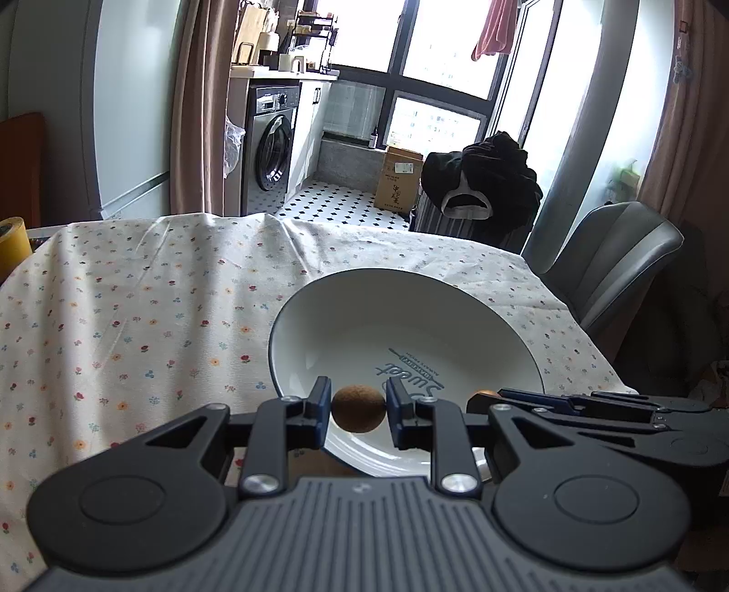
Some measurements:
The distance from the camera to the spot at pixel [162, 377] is 8 inches.
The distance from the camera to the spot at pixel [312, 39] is 79 inches.
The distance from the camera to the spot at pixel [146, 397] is 8 inches.
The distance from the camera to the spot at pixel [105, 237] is 13 inches.
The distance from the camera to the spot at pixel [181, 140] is 36 inches.
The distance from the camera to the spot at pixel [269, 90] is 54 inches.
